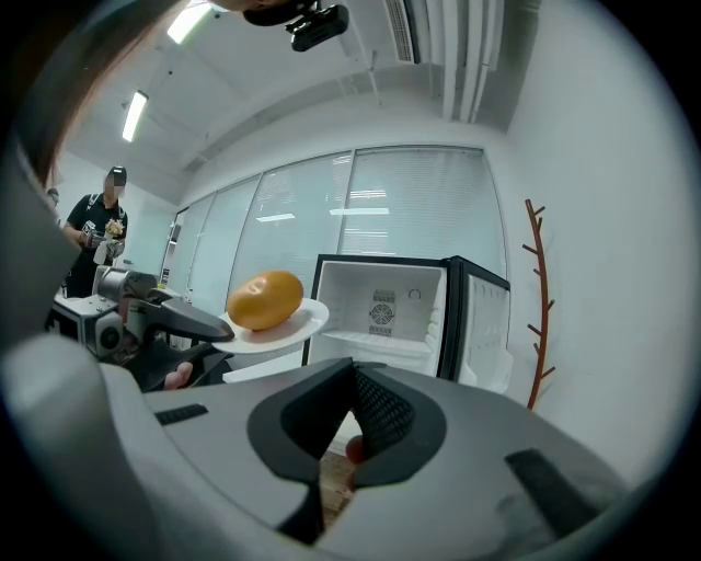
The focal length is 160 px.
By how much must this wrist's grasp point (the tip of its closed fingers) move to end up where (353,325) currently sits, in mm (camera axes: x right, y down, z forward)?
(14, 139, 546)

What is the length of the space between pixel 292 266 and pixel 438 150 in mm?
1420

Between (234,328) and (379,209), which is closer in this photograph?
(234,328)

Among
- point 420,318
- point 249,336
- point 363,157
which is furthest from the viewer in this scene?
point 363,157

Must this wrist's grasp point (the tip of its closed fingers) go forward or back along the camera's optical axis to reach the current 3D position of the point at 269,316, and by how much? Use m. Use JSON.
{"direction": "forward", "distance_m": 0.048}

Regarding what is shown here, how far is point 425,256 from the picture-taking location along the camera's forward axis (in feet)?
2.963

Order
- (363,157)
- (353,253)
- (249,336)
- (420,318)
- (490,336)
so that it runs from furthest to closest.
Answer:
(363,157) → (353,253) → (420,318) → (490,336) → (249,336)

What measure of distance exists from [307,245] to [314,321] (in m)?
1.060

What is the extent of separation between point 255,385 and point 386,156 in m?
1.494

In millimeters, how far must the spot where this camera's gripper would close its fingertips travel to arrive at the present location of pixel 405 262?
378

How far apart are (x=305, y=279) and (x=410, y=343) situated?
0.812m

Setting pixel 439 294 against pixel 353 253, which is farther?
pixel 353 253

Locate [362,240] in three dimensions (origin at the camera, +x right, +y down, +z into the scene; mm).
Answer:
(67, -243, 1037)

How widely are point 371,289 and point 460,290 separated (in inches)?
13.93

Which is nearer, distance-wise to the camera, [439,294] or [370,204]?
[439,294]

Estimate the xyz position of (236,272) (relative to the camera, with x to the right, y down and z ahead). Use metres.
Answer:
(-1.077, -0.058, 1.360)

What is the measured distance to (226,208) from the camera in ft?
5.432

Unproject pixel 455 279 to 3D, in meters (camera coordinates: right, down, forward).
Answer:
(0.250, 0.004, 0.360)

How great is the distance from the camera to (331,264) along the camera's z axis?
0.511m

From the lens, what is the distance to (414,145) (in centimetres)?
101.6

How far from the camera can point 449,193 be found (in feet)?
3.008

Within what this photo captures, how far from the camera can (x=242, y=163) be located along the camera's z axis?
5.756ft

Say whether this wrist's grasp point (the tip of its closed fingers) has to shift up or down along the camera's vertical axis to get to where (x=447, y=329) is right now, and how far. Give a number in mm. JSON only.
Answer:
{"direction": "down", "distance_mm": 69}

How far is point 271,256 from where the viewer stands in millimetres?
1246

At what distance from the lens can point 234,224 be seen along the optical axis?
1512 millimetres

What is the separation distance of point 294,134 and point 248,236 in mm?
1318

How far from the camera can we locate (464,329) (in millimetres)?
336
